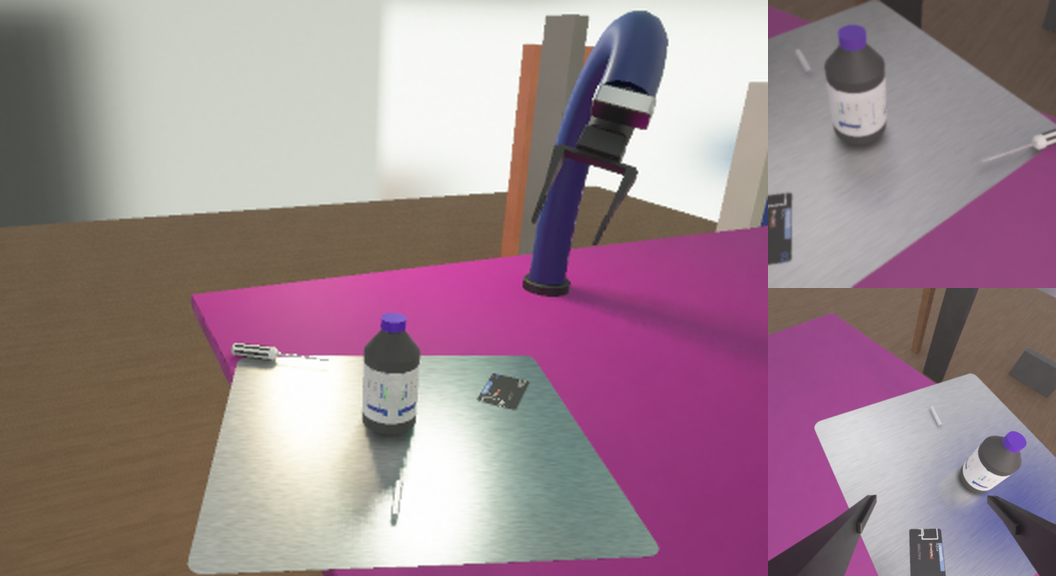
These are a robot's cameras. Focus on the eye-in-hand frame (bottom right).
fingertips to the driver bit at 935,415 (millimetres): 359
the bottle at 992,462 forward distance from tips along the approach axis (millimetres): 192
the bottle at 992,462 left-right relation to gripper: right
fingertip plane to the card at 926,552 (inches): 7
